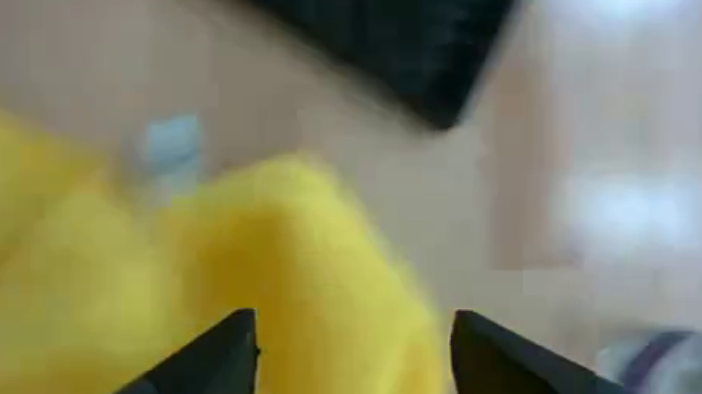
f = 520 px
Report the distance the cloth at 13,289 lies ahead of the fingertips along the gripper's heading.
approximately 5.0 cm
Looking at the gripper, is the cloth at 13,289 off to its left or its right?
left
